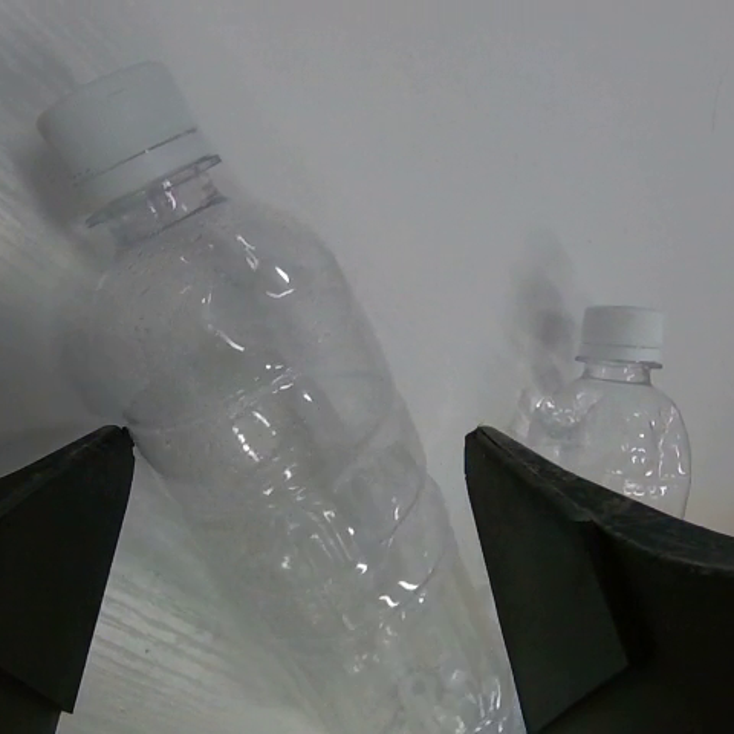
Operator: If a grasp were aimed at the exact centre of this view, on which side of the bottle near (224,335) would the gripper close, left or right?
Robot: right
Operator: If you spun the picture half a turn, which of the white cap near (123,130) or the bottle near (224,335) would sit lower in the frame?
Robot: the white cap
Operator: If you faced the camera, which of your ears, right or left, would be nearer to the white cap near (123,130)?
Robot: right
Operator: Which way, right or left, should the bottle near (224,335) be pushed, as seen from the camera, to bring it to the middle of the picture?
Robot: right
